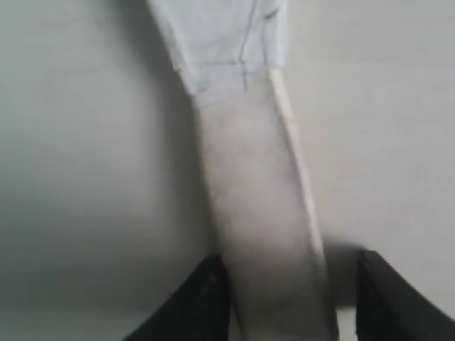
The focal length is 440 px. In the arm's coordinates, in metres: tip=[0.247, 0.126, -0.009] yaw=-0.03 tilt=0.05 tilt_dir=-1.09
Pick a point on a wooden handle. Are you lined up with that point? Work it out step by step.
Wooden handle: at (260, 200)
Spot straight below the gripper: (290, 289)
Gap right in the picture ≈ -0.008 m
Gap up in the picture ≈ 0.032 m
Picture right, in the arm's axes = (cos(yaw), sin(yaw)) = (cos(-0.03), sin(-0.03)) = (1.000, -0.030)
Picture up, in the arm's axes = (-sin(yaw), cos(yaw)) = (0.030, 1.000)
Move = gap right × picture right + gap up × picture up = -0.008 × (1.000, -0.030) + 0.032 × (0.030, 1.000) = (-0.007, 0.032) m
Target = tip + move = (0.247, 0.126) + (-0.007, 0.032) = (0.240, 0.158) m
Distance to move = √((-0.007)² + 0.032²) = 0.033 m
Lined up (within 0.02 m)? 0.033 ≥ 0.02, so no
